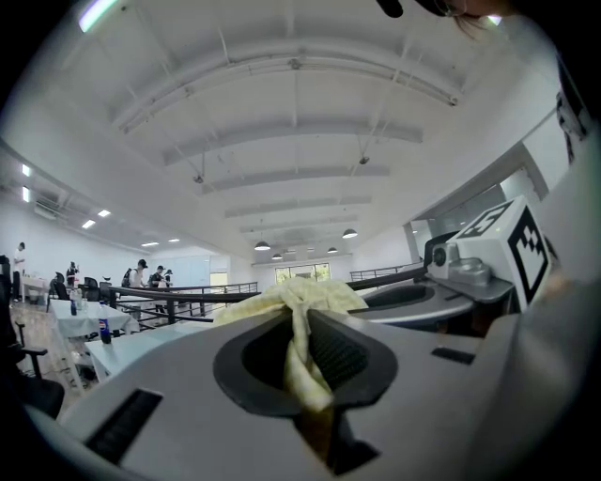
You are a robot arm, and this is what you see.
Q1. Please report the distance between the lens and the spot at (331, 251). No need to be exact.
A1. 597 centimetres

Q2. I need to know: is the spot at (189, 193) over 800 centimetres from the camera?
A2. no

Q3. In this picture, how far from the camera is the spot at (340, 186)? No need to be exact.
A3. 415 centimetres

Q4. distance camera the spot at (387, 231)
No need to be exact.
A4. 440 centimetres

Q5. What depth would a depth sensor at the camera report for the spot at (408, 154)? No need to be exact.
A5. 266 centimetres

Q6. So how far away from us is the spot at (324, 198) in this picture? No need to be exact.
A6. 482 centimetres

